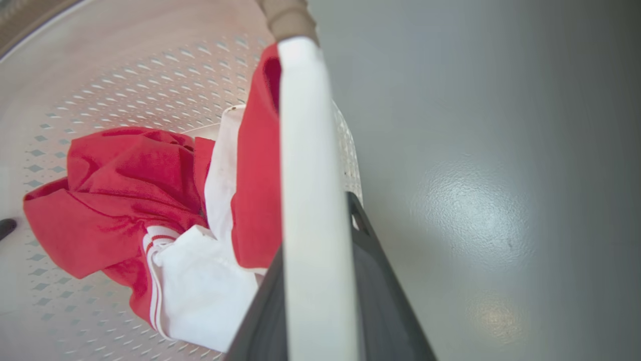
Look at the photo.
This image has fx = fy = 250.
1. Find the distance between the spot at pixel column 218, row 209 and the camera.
161 millimetres.
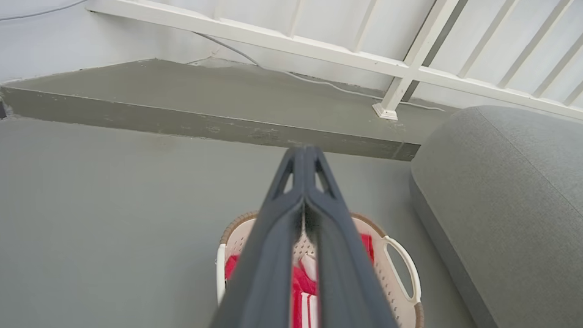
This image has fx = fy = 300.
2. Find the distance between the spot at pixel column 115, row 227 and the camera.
544 millimetres.
